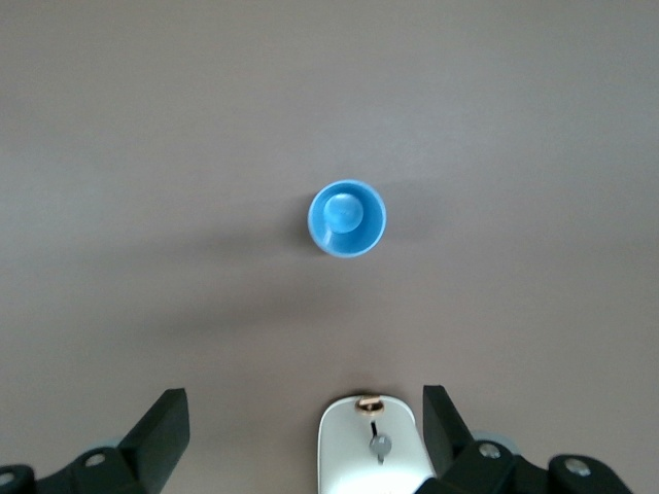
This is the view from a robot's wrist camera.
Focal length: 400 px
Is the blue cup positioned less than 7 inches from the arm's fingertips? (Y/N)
N
